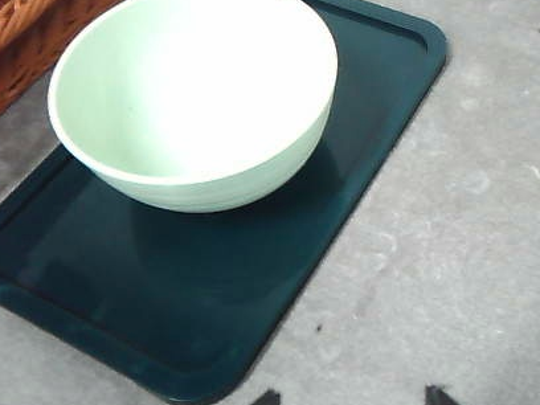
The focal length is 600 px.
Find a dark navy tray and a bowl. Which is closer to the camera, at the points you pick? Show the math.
Dark navy tray: pixel (175, 298), depth ≈ 28.5 cm
Bowl: pixel (189, 94), depth ≈ 32.5 cm
Compare the depths: 28.5 < 32.5
Closer: dark navy tray
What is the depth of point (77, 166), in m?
0.33
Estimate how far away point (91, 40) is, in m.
0.29
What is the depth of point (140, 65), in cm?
31.1
